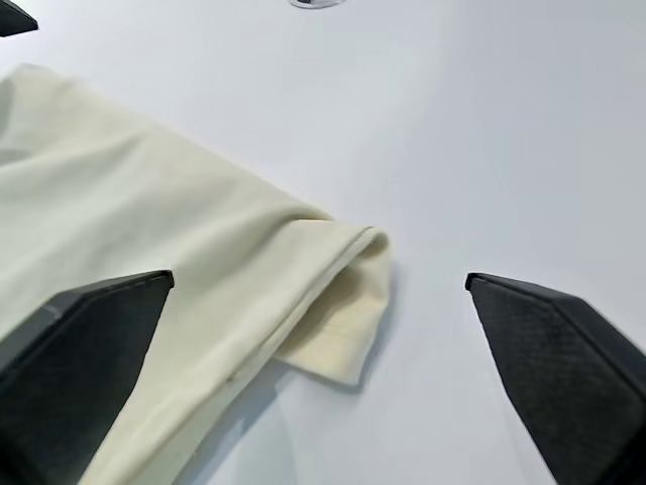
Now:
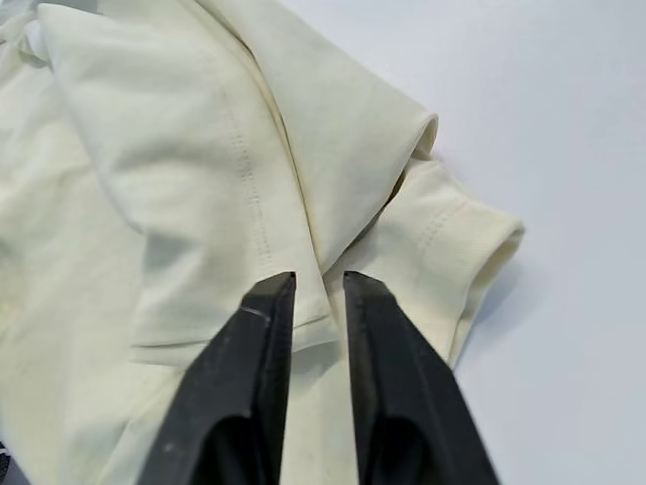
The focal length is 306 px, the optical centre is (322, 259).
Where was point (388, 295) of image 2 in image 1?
on the gripper
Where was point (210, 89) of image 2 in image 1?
out of view
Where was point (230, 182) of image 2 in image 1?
out of view
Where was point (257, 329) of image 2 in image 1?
on the gripper
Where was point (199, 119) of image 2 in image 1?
out of view
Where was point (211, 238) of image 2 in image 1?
out of view
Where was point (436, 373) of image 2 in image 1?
on the gripper
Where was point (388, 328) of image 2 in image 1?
on the gripper
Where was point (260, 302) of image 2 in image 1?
on the gripper
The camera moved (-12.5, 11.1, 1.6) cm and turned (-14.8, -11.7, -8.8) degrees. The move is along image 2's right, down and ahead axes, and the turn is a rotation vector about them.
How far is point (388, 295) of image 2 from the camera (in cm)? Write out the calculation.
Match in image 1: it moves with the camera, so can't triangulate
Depth by eye ≈ 8.3 cm
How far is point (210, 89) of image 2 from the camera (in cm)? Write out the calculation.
Match in image 1: out of view, so can't triangulate
Depth by eye ≈ 13.1 cm
